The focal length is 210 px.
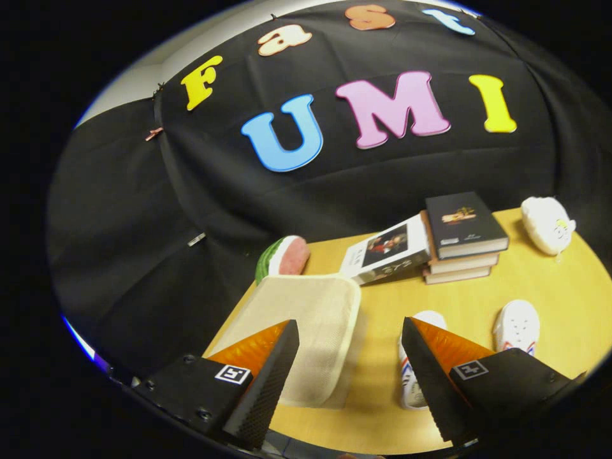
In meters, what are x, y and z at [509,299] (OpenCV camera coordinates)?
(0.420, 0.172, 0.258)

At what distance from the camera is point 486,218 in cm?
37.3

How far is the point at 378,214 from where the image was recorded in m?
0.810

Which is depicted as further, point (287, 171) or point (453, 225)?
point (287, 171)

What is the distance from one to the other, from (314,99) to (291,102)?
9.2cm

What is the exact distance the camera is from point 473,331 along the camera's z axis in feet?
0.849

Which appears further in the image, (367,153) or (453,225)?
(367,153)

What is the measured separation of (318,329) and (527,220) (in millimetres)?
597

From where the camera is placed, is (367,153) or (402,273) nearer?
(402,273)

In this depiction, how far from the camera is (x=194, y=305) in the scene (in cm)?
90.2

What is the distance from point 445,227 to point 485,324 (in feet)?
0.914

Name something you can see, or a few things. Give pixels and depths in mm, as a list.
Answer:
- book covers (464, 224): 396 mm
- watermelon-like toy (284, 258): 627 mm
- storage box (314, 332): 273 mm

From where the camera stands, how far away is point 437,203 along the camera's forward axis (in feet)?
1.793

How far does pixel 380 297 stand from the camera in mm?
468

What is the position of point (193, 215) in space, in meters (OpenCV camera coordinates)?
(-0.636, -0.095, 1.049)

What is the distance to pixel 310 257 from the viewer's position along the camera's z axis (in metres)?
0.786

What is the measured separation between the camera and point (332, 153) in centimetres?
74.1

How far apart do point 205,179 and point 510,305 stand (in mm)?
1241
